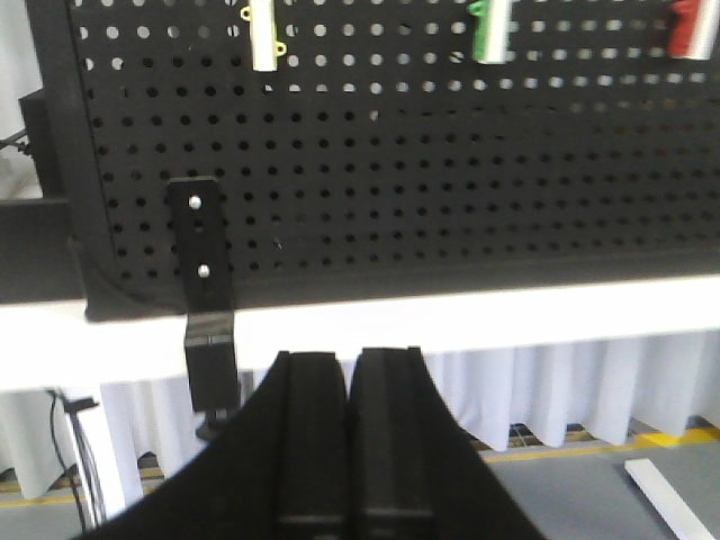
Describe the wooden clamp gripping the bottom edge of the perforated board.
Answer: The clamp-like bracket at the board's bottom edge is black and doesn't look wooden.
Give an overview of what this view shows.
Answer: A dark perforated panel stands along a white surface, with a black bracket at its lower left and a few colored items hanging near the top. Pale draped material and a grey floor with a yellow stripe are visible below. Two dark gripper fingers reach in from the bottom of the view.
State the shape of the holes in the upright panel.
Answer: The holes in the panel are round.
Find the distance between pixel x=38, y=306 and the camera. Measure in mm. A rough figure will do. Reply in plain English.
Answer: Roughly 382 millimetres from the viewpoint.
